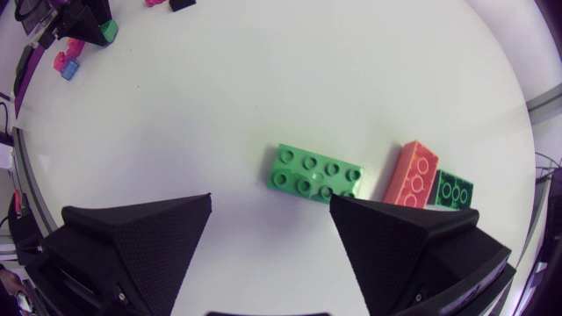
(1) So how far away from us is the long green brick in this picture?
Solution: approximately 131 millimetres
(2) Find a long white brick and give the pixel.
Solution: I don't see a long white brick.
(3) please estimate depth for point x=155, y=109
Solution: approximately 161 millimetres
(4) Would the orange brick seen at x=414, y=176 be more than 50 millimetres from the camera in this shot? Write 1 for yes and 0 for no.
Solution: 1
